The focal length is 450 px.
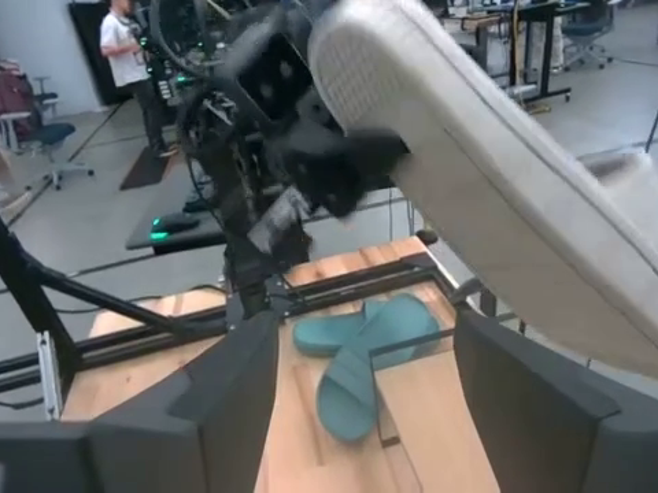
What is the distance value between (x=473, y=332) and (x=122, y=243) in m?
3.448

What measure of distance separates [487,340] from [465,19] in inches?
221.21

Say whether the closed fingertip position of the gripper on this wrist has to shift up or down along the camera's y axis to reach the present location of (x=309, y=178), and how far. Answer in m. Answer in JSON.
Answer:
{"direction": "up", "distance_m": 0.058}

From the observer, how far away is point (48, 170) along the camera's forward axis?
4571 millimetres

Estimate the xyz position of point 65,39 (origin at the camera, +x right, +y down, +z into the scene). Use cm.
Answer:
(-326.0, -256.7, 546.8)

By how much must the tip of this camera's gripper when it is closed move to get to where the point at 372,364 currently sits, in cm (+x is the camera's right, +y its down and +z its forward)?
(4.1, 12.5, 42.9)

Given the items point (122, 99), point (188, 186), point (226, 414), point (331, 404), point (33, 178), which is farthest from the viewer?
point (122, 99)

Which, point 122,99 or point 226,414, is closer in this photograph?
point 226,414

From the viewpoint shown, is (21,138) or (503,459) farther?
(21,138)

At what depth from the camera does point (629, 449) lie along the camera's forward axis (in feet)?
0.174

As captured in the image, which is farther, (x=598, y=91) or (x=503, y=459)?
(x=598, y=91)

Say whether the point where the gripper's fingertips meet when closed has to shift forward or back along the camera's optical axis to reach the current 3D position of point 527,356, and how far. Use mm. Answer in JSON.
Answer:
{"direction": "back", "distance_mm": 30}

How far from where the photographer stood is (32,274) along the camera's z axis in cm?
73.0

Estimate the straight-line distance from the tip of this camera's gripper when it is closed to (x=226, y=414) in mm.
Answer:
51

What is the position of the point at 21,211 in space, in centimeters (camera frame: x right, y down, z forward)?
(-283.8, -32.2, 407.8)

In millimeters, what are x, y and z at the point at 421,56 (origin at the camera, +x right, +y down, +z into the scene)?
(39, -80, 186)

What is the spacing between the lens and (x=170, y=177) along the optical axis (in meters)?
1.474

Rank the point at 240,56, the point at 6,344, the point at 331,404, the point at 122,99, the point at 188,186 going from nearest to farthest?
the point at 240,56 → the point at 331,404 → the point at 188,186 → the point at 6,344 → the point at 122,99

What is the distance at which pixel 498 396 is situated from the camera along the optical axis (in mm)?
84

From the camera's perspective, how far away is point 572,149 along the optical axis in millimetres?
3470

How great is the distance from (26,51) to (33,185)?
2.079m

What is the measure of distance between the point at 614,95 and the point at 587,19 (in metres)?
1.169

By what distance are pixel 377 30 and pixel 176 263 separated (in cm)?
285.2

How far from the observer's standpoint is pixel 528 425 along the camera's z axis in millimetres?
74

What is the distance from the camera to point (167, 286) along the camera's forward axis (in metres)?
2.638

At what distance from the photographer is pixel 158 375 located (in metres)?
0.797

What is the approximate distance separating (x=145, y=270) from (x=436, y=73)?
292.9 centimetres
